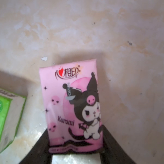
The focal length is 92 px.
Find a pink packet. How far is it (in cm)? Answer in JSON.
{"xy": [71, 106], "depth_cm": 7.1}
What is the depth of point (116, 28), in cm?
10.2
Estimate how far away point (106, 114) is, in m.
0.095
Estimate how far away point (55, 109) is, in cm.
7.3
